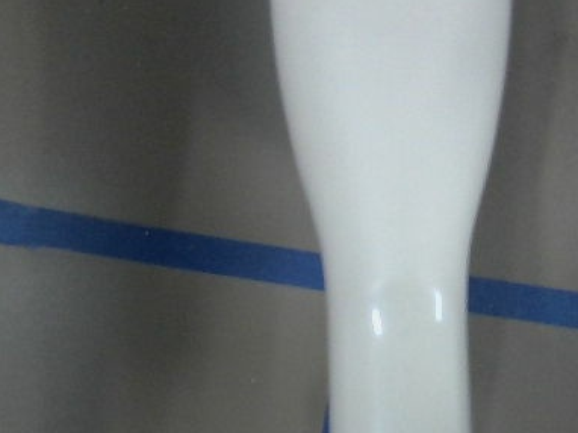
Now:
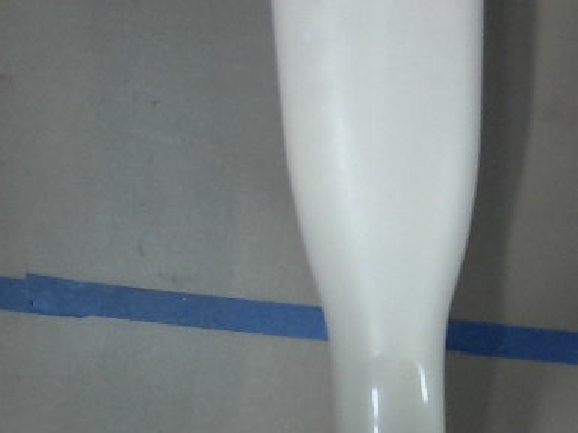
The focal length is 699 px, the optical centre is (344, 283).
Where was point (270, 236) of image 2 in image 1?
[245, 168]
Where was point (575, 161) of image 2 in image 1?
out of view
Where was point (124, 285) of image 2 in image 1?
[82, 214]
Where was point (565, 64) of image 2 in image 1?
out of view
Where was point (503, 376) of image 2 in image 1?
[491, 336]
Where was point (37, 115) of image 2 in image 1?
out of view
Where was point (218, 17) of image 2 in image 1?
out of view
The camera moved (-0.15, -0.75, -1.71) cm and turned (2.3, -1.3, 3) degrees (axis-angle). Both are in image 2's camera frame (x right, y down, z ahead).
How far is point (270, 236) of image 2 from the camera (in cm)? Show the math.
Match in image 1: (245, 168)
Lens distortion: small
With the camera's turn undone = (245, 168) rotated by (-2.3, 1.3, -3) degrees = (257, 202)
Shift in y = 202 − 236 = -34 px
Pixels from centre = 202 − 283 = -81 px
Depth = (focal length × move down − pixels from centre × move ahead) ÷ shift = (699 × (-0.75) − (-81) × (-1.71)) ÷ (-34) = (-524.25 − 138.51) ÷ (-34) = -662.76 ÷ (-34) = 19.5 cm
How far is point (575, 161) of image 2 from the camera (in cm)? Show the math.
Match in image 1: out of view, so can't triangulate
Depth by eye ≈ 18.7 cm
